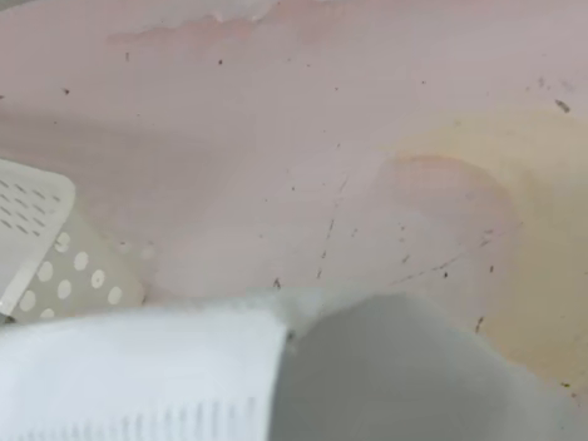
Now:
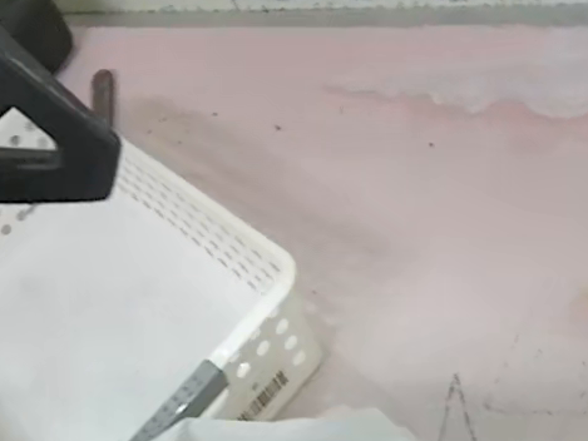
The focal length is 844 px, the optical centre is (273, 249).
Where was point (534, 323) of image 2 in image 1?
[346, 204]
